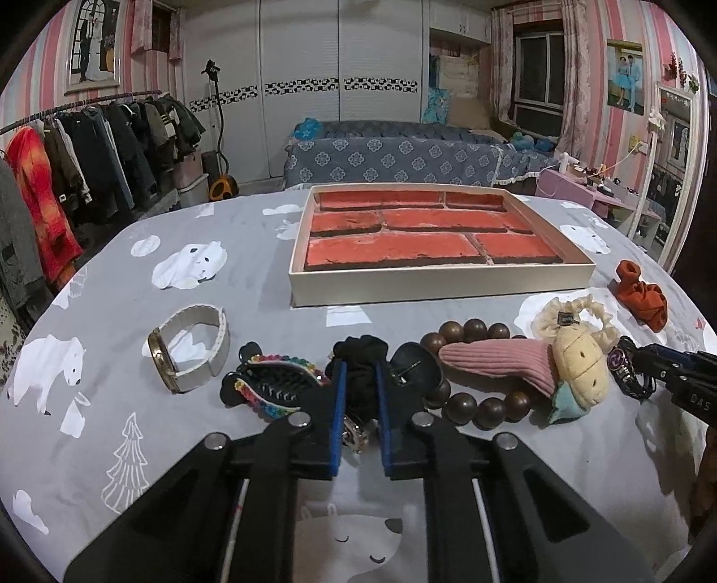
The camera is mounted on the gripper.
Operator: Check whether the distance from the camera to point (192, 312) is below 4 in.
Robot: No
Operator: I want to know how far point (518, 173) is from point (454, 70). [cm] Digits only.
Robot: 236.4
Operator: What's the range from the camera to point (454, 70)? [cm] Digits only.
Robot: 254.5
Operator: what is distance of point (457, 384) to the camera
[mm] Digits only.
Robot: 170
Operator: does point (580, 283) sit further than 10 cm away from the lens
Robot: Yes
